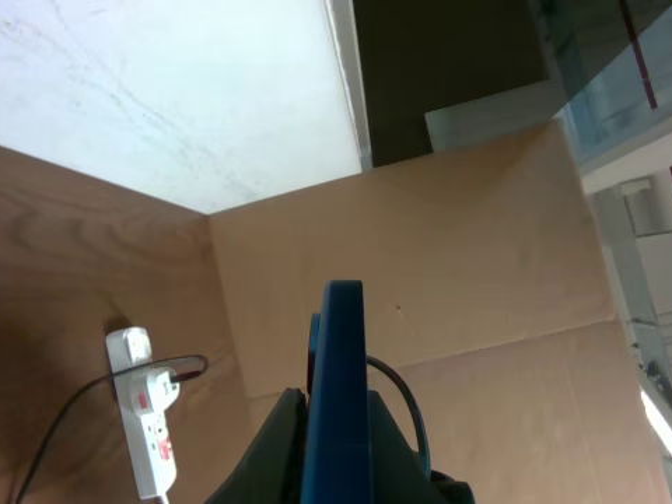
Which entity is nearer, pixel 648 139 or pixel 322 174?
pixel 322 174

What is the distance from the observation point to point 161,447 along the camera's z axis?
1.876ft

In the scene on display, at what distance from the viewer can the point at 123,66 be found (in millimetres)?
375

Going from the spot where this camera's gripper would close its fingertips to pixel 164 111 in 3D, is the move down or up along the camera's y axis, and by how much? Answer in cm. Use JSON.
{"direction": "up", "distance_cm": 18.0}

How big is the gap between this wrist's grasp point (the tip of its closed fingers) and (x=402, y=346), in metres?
0.850

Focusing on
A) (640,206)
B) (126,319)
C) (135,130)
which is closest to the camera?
(135,130)

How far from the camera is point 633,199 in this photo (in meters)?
3.007

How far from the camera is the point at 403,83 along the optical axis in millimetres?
1050

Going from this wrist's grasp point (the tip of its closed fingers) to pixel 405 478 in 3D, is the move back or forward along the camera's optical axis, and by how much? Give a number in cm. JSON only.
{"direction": "back", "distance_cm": 3.6}

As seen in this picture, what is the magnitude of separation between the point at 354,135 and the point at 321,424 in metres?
0.670

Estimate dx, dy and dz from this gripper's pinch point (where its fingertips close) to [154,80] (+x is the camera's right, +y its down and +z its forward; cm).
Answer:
(-16.2, -18.8, 31.2)

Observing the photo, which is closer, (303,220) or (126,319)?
(126,319)

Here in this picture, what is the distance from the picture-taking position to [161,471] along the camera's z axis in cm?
55.9

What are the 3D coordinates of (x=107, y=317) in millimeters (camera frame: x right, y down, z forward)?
(-287, 82, 568)

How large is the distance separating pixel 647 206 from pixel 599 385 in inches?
105.07

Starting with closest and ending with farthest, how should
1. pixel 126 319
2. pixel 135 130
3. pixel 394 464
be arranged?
1. pixel 394 464
2. pixel 135 130
3. pixel 126 319

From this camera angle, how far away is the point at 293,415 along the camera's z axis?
0.257ft

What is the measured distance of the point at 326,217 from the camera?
961mm

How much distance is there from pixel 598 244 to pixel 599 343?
0.191 meters

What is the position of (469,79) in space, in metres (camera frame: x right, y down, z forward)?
(0.312, -0.404, 1.060)

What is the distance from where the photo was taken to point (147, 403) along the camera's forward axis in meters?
0.527

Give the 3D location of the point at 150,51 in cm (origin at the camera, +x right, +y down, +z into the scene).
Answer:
(-14.9, -16.2, 36.4)

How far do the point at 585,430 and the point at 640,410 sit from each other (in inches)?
4.18

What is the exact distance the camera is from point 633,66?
113.67 inches

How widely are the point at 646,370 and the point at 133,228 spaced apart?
3.370m

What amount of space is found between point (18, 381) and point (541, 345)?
2.742 feet
